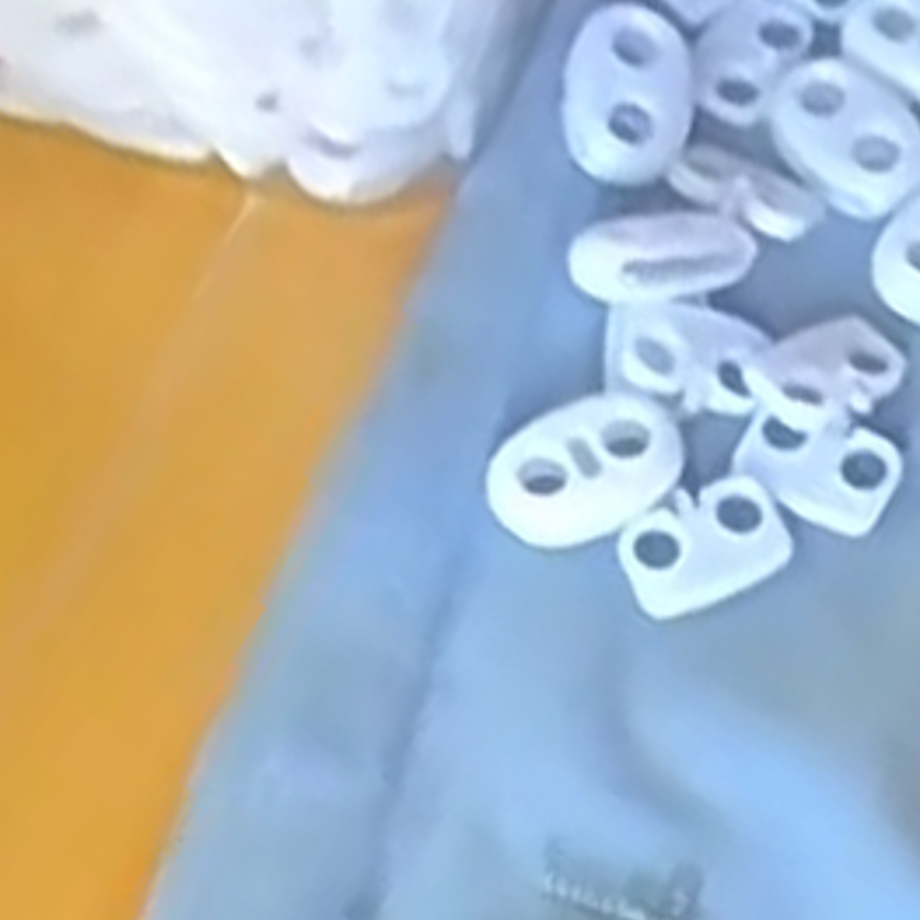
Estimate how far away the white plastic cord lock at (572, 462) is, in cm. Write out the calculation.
Edges: (486, 469), (683, 469)
Physical size ≈ 2.2 cm
Size in the image = 683 - 486 = 197 px
Focal length ≈ 2480 px
Distance from the camera = focal length × physical size / size in the image = 2480 × 2.2 / 197 = 27.7 cm
